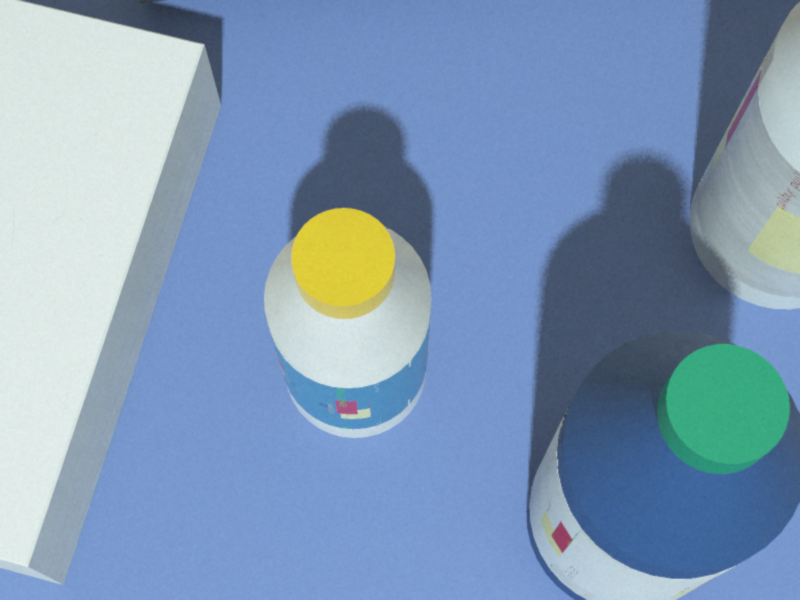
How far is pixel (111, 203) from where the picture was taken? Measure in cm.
It's roughly 49.8 centimeters from the lens.

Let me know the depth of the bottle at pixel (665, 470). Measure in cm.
The camera is 36.9 centimeters from the bottle at pixel (665, 470).

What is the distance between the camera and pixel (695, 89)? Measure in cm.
Maybe 56.9 centimeters.

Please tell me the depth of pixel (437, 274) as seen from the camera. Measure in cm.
Around 54.6 centimeters.

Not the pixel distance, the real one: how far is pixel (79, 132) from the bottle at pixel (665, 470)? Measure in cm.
Close to 24.9 centimeters.

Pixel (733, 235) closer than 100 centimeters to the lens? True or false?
True

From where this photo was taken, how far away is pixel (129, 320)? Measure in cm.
It's 50.9 centimeters away.

